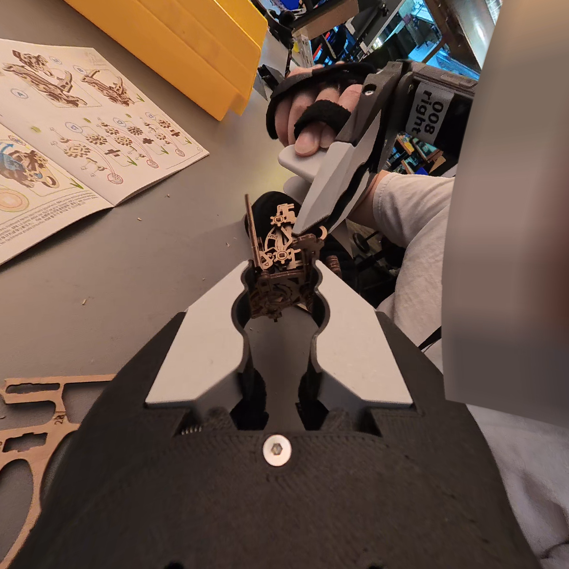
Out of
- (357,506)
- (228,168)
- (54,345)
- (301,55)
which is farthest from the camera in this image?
(301,55)

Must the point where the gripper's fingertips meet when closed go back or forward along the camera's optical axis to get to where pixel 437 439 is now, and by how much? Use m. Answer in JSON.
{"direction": "back", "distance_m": 0.097}

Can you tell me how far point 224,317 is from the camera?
0.091 meters

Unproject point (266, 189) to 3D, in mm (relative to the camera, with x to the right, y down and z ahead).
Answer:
(-26, -134, 337)

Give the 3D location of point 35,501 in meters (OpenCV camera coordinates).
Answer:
(-0.098, 0.085, 0.094)

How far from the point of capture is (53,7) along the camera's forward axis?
0.236m

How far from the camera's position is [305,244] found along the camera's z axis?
134 mm

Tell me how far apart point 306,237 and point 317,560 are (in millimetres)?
119

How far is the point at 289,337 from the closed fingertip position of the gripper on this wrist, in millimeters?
100

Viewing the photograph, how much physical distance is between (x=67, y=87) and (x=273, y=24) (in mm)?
1403

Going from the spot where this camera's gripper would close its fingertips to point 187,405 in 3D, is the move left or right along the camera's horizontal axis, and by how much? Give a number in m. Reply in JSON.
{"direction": "left", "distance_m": 0.025}

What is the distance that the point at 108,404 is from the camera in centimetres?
6.3

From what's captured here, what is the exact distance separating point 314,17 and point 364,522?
49.54 inches

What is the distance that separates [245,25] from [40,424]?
572 millimetres

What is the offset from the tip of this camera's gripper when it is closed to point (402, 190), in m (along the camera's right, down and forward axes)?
(0.188, -0.134, 0.225)

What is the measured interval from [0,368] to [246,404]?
0.127 metres

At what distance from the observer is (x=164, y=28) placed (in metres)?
0.263

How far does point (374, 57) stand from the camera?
59.98 inches

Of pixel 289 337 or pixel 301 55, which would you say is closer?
pixel 289 337

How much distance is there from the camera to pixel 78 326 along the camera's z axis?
13.1 centimetres

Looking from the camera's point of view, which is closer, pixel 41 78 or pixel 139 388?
pixel 139 388

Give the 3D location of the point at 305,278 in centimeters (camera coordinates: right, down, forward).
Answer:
(1.2, -0.4, 14.2)

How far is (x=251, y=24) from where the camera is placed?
39.6 cm

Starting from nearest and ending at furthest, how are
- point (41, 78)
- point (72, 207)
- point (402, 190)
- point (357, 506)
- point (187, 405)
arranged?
1. point (357, 506)
2. point (187, 405)
3. point (72, 207)
4. point (41, 78)
5. point (402, 190)

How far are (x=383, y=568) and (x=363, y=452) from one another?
16 millimetres

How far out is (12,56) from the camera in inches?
7.04

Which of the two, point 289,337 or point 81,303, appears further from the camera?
point 289,337
